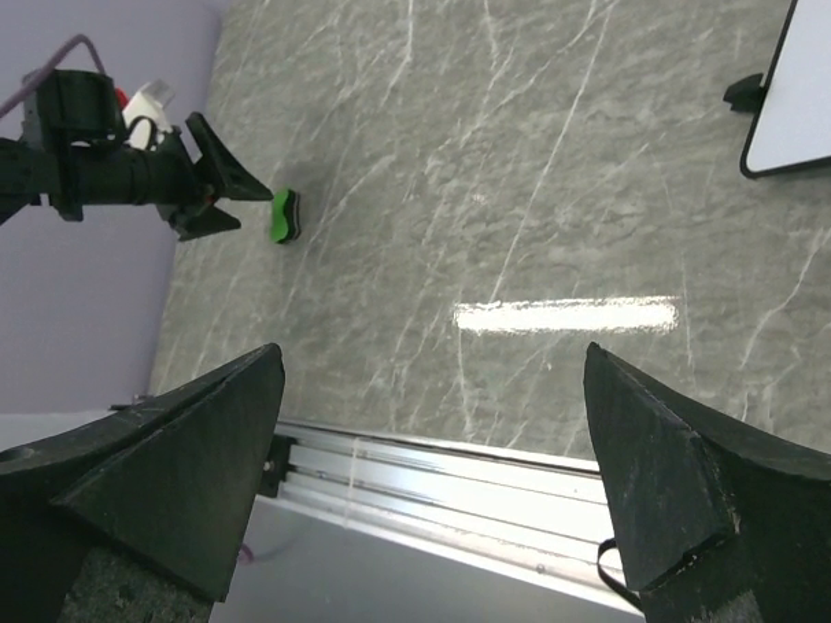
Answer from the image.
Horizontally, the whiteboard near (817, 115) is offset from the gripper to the right.
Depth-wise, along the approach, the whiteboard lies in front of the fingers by 21.5 centimetres.
